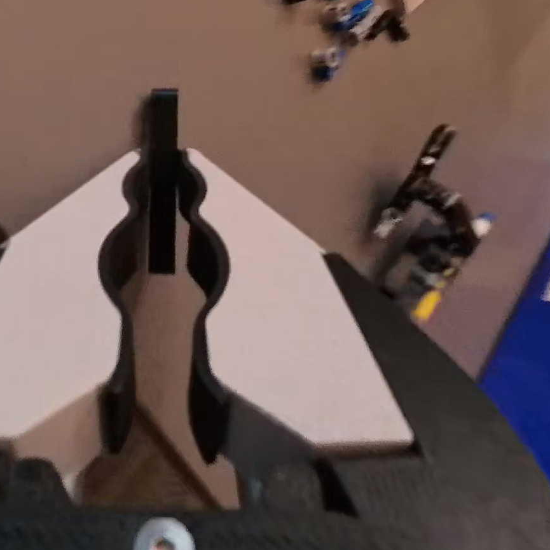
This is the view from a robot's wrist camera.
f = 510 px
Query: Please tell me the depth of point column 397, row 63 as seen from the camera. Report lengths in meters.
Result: I'd say 0.242 meters.
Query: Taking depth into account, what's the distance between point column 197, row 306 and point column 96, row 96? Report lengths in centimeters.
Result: Roughly 8.0 centimeters.
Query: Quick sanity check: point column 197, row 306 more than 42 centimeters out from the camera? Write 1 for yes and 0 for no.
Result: 0
